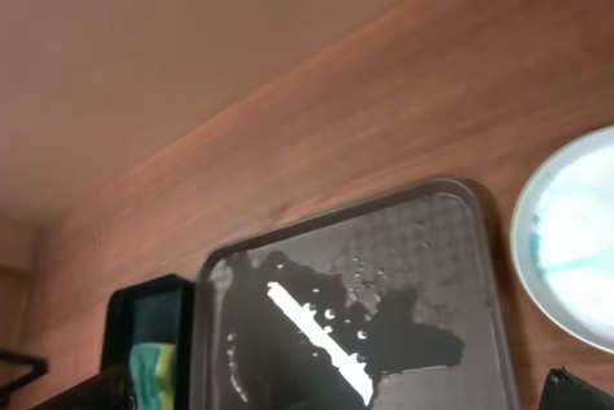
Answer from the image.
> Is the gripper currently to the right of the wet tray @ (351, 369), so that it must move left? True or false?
false
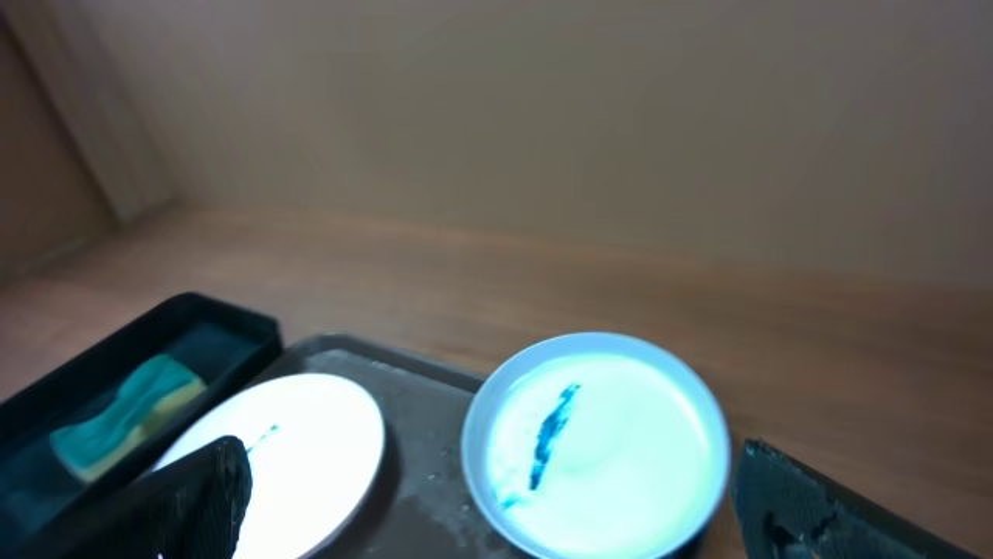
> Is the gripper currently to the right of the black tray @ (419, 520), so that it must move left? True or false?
true
